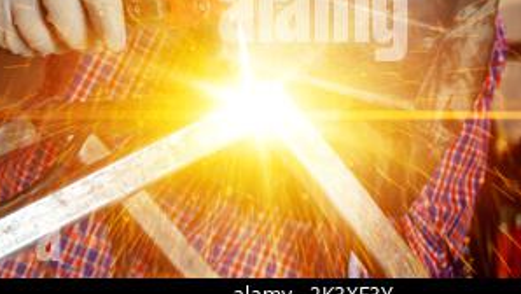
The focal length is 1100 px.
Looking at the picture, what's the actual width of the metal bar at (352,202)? 1.0 inches
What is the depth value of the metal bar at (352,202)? 30.5 inches
